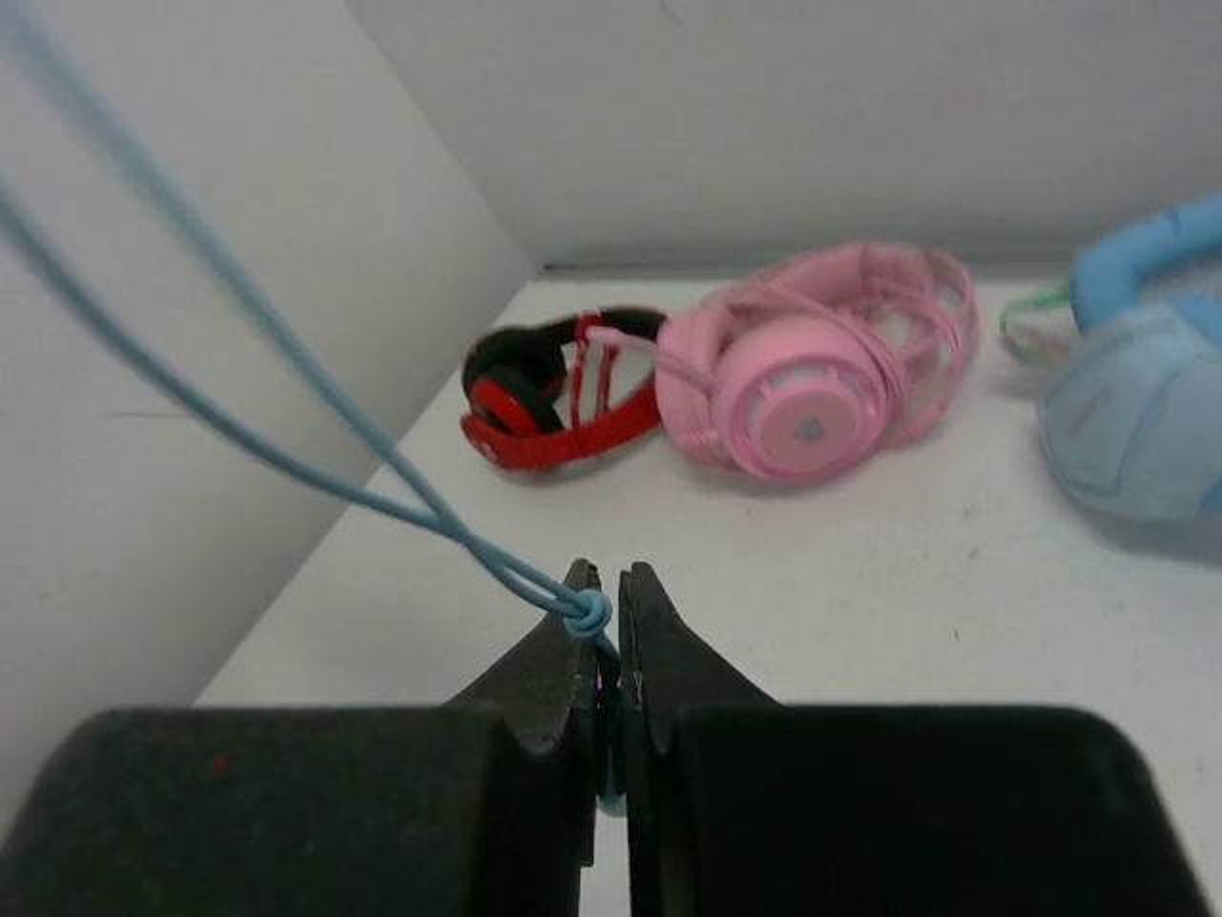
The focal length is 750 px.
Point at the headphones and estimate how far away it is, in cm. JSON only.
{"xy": [829, 358], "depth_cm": 41.0}
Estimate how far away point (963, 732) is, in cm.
3.4
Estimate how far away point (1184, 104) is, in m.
0.43
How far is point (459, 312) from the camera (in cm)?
91.2
